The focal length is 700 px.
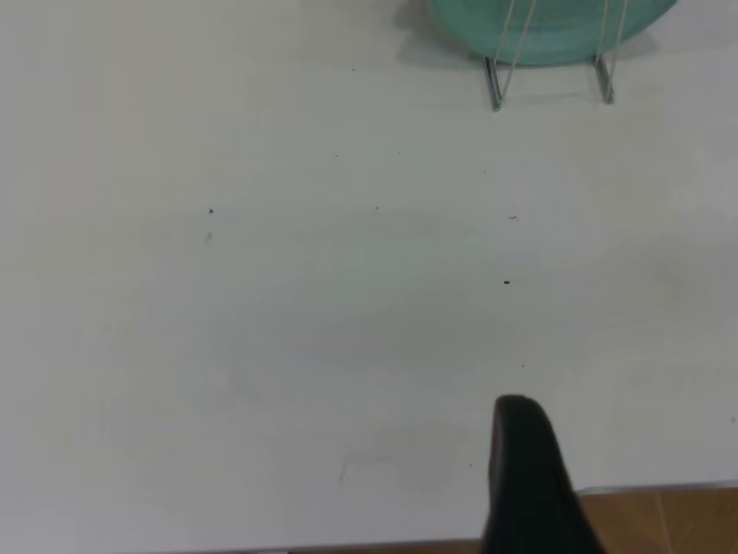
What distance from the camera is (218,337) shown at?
46.0 cm

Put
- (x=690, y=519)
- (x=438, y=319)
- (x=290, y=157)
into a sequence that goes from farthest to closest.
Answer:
1. (x=290, y=157)
2. (x=438, y=319)
3. (x=690, y=519)

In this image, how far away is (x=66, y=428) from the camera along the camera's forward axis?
439 millimetres

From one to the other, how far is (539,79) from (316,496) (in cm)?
34.8

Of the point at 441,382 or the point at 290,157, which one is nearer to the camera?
the point at 441,382

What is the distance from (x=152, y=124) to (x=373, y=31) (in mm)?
187

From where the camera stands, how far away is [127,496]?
42.0 centimetres

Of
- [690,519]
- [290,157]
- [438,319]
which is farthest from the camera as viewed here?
[290,157]

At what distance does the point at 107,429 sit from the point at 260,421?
93mm

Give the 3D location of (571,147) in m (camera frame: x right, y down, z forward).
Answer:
(0.141, -0.100, 0.515)

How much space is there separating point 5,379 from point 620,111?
46.3 centimetres

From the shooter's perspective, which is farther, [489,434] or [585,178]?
[585,178]

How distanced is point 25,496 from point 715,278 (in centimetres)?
45.0

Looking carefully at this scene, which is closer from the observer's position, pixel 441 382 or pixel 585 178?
pixel 441 382

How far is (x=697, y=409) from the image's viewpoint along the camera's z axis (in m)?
0.43

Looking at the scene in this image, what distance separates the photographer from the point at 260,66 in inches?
21.94

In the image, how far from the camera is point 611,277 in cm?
46.9

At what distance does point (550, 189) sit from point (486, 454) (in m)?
0.19

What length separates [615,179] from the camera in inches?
19.76

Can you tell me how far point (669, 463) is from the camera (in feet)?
1.37

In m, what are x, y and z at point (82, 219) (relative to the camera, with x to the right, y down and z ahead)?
(-0.207, -0.046, 0.502)

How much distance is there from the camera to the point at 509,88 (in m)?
0.54

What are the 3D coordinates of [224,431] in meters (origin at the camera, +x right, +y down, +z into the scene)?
(-0.093, 0.089, 0.434)
